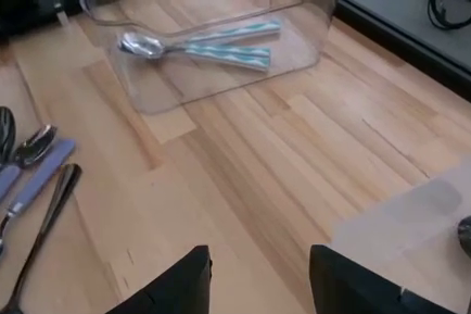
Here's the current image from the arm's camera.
- Say how far the tool tip is from the light-blue handle located at x=262, y=28.
- The gap is 41.2 centimeters.
